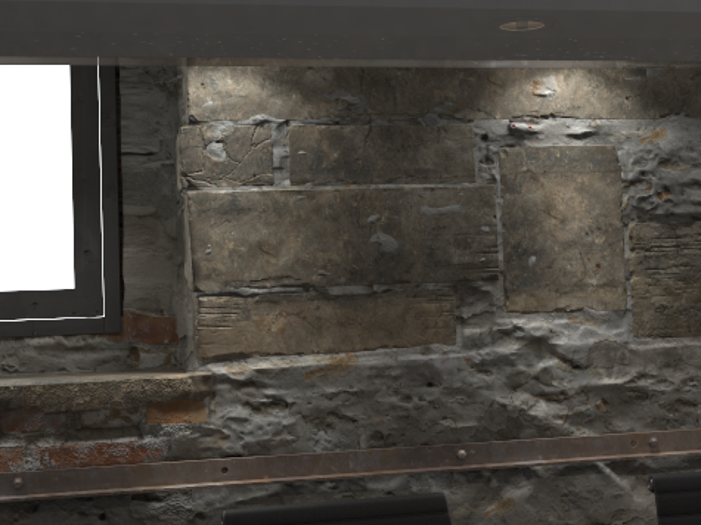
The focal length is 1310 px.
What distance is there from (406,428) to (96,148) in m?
1.21

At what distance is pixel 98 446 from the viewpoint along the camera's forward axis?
3424 millimetres

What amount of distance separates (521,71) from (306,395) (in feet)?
3.57

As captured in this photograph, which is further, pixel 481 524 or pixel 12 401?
pixel 481 524

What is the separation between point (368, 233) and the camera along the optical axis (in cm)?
357

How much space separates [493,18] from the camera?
2072mm

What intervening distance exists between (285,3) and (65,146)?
1963 mm

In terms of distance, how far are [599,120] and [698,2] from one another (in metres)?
1.59

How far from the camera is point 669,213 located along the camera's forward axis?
3.72 metres

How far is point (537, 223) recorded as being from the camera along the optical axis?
12.0ft

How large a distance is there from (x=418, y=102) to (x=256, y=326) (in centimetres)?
76

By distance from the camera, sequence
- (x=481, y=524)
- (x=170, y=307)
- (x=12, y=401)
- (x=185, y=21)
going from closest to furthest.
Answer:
(x=185, y=21)
(x=12, y=401)
(x=481, y=524)
(x=170, y=307)

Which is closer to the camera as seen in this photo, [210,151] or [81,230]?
[210,151]

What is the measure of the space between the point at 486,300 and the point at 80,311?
116cm

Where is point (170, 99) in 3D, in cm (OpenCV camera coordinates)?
(-53, -48, 387)

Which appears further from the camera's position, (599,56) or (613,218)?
(613,218)

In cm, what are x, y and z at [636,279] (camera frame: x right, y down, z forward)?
(82, 5, 371)

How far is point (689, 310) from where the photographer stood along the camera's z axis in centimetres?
373

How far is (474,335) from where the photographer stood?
3.62 m

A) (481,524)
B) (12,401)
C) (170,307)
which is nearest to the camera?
(12,401)

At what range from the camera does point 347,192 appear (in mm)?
3567

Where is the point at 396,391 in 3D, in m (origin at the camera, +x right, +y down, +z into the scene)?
(0.13, 0.35, 3.57)

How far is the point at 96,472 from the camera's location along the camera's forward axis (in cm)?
341
